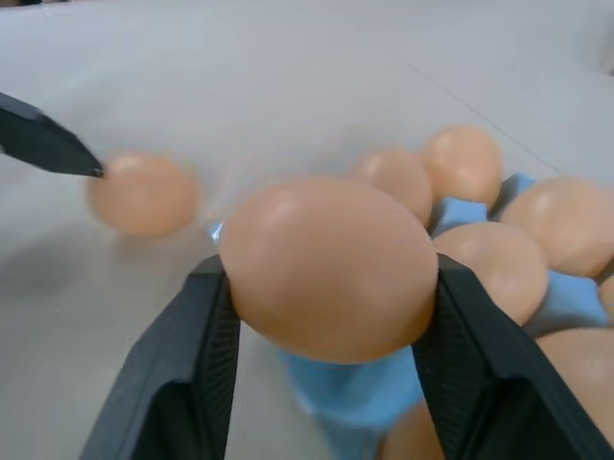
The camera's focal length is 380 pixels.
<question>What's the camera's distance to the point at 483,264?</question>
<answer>Around 13.6 centimetres.</answer>
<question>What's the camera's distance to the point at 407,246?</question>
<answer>Around 7.6 centimetres.</answer>
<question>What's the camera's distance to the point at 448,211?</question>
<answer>Around 17.8 centimetres.</answer>
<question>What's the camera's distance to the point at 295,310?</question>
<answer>Around 7.1 centimetres.</answer>
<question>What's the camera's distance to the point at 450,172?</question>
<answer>Around 19.0 centimetres.</answer>
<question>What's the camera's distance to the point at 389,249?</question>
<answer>Around 7.4 centimetres.</answer>
